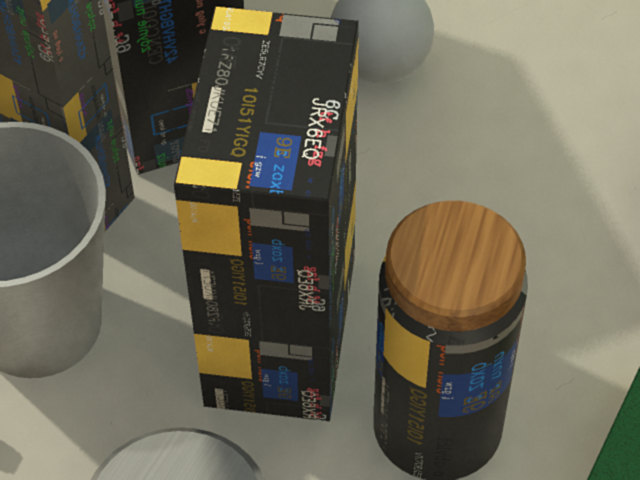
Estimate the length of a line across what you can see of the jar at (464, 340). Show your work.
Actual size ≈ 6.0 cm
Edge pixels: (376, 337), (517, 343)
Size in pixels = √((517 − 376)² + (343 − 337)²) = 141 px
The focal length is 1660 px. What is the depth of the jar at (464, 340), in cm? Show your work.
Depth = focal length × actual size / size in pixels = 1660 × 6.0 / 141 = 70.6 cm
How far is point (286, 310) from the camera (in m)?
0.71
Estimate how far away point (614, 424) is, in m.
0.76
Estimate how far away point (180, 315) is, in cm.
82.8
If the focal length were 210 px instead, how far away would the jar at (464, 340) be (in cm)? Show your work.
Depth = focal length × actual size / size in pixels = 210 × 6.0 / 141 = 8.9 cm
